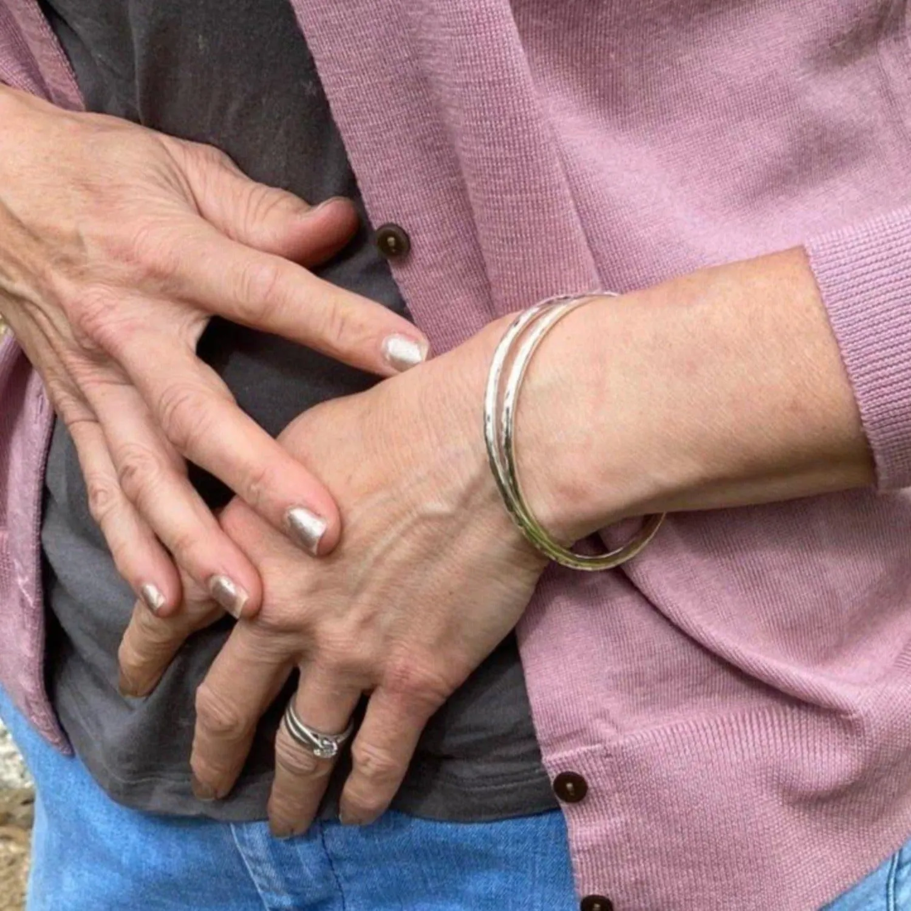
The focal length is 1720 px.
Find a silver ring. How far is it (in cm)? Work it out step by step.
Pixel: (313, 736)
Opposite edges: (284, 721), (341, 748)
Apparent span = √((341 − 284)² + (748 − 721)²) = 63 px
Actual span ≈ 1.9 cm
Distance = focal length × actual span ÷ apparent span = 1720 × 1.9 ÷ 63 = 51.9 cm
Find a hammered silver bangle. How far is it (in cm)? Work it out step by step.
Pixel: (506, 433)
Opposite edges: (511, 324), (571, 568)
Apparent span = √((571 − 511)² + (568 − 324)²) = 251 px
Actual span ≈ 6.8 cm
Distance = focal length × actual span ÷ apparent span = 1720 × 6.8 ÷ 251 = 46.6 cm
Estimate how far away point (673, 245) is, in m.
0.49
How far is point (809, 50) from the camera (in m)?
0.50
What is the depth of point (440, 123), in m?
0.49
